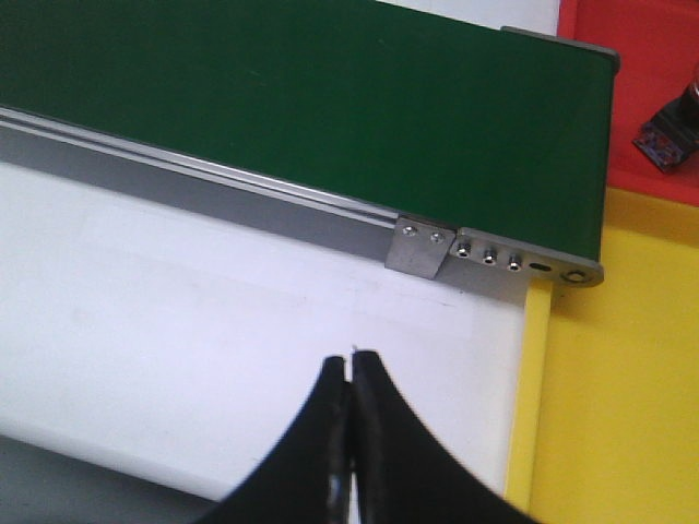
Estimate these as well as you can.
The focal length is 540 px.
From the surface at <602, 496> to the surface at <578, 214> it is 15.8 centimeters.
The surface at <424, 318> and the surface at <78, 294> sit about 21.9 centimeters from each other.
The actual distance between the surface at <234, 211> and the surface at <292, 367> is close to 11.5 centimeters.
